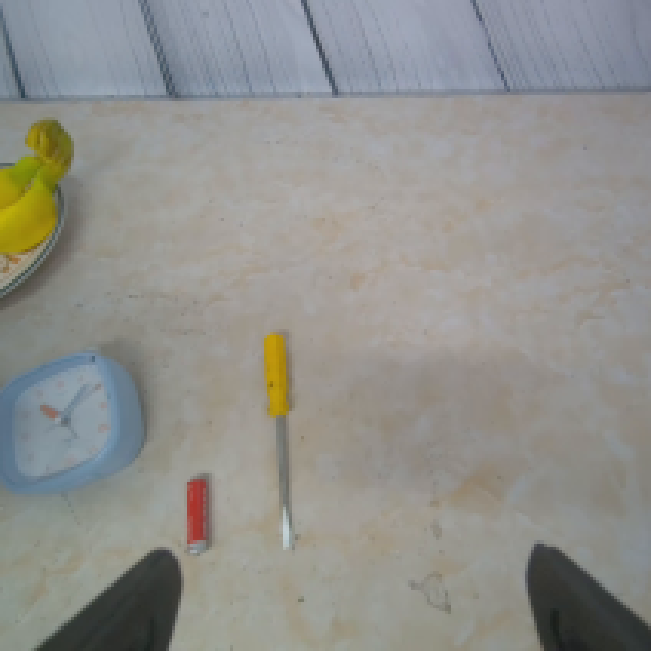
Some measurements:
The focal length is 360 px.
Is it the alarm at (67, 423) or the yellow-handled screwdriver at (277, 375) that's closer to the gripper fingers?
the yellow-handled screwdriver
